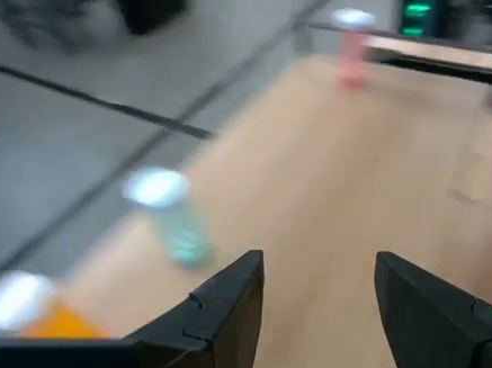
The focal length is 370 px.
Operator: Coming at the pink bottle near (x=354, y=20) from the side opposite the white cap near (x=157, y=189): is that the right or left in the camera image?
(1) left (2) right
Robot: 2
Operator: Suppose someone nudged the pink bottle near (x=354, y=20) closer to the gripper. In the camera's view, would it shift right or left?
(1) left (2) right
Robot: 1
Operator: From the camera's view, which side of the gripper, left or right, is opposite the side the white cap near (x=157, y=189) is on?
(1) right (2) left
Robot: 1
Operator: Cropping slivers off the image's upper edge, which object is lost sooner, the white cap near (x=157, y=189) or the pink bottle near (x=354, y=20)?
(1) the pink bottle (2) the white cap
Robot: 1
